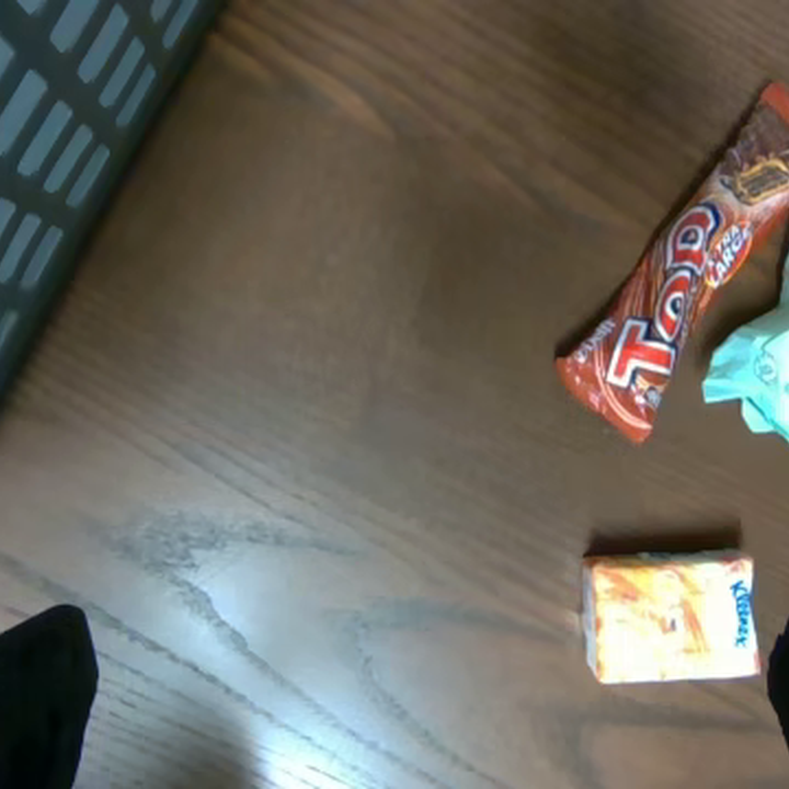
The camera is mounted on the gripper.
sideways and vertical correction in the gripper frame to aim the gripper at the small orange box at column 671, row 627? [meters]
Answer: Right 0.105 m; down 0.153 m
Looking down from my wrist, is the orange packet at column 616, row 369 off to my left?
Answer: No
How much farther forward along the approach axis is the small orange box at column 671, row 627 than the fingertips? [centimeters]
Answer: 16.1 cm
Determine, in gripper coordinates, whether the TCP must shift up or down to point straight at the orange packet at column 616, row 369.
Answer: Down
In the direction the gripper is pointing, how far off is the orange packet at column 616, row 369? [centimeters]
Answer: 21.6 cm
